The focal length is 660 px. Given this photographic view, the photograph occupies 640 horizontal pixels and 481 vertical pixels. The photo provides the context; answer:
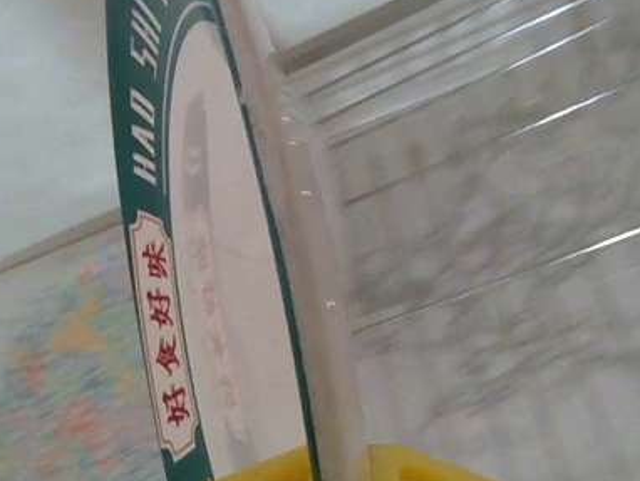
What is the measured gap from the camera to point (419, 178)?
0.531 meters

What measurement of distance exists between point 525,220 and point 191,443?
34.0 centimetres

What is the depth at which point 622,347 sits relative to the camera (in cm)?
40.8

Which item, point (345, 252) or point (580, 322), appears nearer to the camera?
point (580, 322)

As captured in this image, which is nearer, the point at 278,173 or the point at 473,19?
the point at 278,173

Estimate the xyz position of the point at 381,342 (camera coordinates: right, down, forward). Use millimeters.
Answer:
(45, 75, 486)

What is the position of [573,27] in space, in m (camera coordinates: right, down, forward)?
(0.198, -0.166, 0.500)

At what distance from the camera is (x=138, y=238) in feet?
0.686

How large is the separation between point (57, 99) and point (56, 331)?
0.226m

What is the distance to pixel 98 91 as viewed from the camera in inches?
20.15

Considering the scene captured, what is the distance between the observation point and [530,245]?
1.522ft

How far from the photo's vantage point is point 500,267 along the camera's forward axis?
468 millimetres

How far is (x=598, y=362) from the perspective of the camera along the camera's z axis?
41.0 centimetres

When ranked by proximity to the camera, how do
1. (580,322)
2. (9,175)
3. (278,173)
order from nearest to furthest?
(278,173), (580,322), (9,175)

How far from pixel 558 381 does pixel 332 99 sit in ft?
0.916

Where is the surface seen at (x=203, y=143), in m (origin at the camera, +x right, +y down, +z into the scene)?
(-0.030, -0.025, 0.170)

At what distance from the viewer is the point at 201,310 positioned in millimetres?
198

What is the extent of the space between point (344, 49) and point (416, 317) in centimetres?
20.8

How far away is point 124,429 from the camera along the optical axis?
21.29 inches

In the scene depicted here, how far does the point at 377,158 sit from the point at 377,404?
207mm

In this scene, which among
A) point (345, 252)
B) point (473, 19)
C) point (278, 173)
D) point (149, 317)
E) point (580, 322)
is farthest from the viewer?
point (345, 252)

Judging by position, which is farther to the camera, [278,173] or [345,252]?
[345,252]

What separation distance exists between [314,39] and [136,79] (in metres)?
0.333
